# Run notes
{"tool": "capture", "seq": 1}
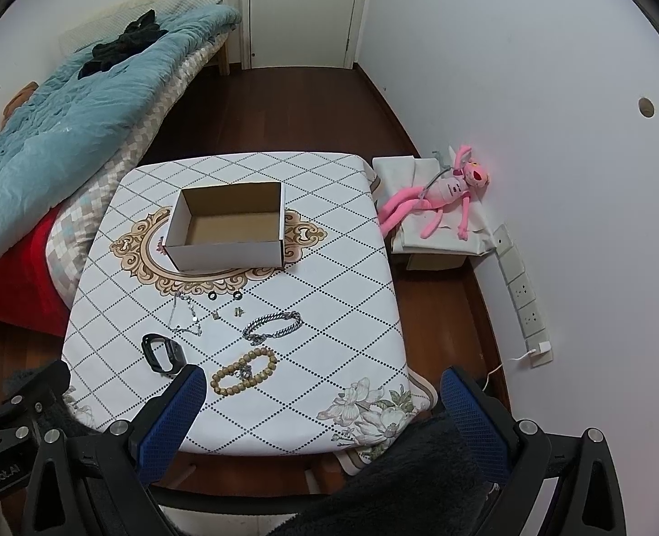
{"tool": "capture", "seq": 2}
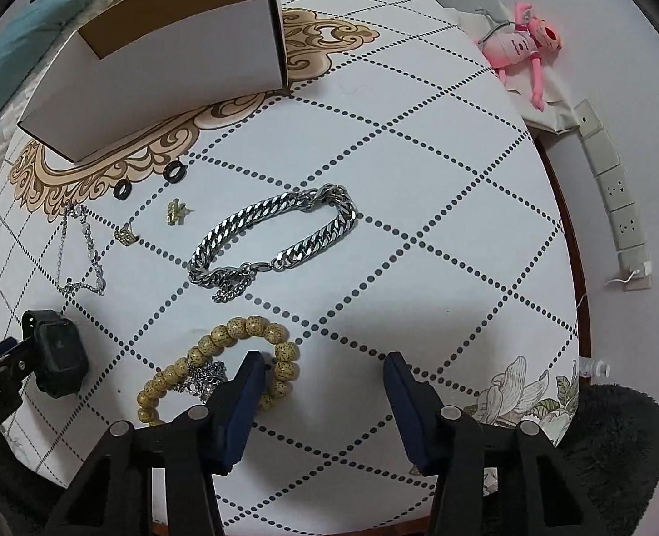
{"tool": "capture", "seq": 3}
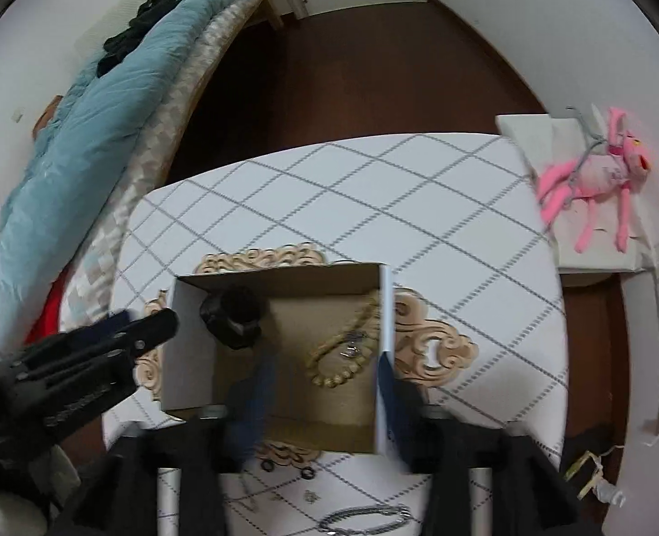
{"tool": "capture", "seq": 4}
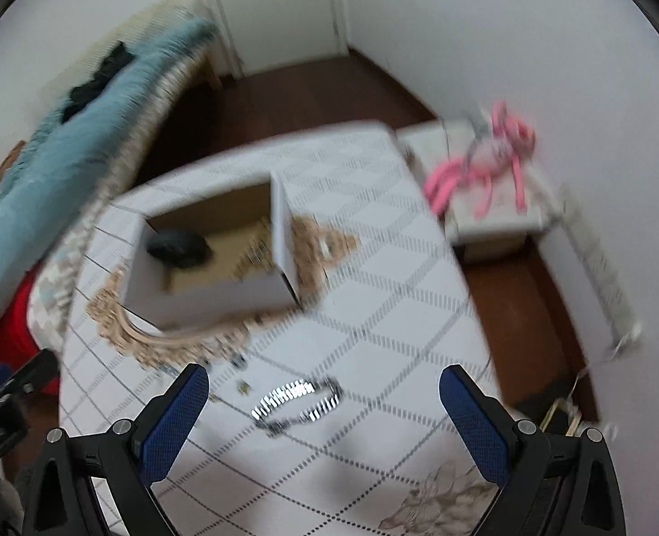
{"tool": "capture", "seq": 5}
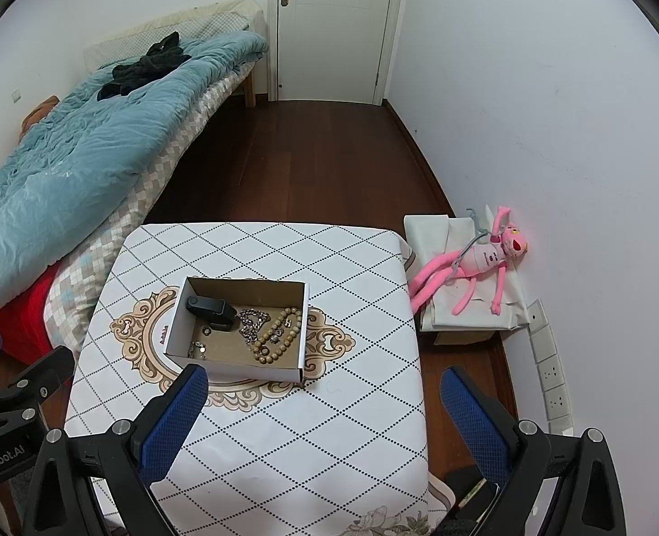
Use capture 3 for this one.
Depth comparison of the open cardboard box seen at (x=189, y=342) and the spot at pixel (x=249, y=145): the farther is the spot at pixel (x=249, y=145).
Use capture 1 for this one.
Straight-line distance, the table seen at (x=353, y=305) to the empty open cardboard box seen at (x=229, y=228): 0.248 m.
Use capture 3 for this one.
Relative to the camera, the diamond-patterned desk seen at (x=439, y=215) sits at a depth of 0.248 m.
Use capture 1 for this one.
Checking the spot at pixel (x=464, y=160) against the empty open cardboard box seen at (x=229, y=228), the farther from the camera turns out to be the spot at pixel (x=464, y=160).
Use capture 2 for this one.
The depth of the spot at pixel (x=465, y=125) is 0.146 m.
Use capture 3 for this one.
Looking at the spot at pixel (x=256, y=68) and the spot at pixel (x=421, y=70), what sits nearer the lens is the spot at pixel (x=421, y=70).
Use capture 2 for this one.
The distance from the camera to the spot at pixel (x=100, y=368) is 0.117 m.
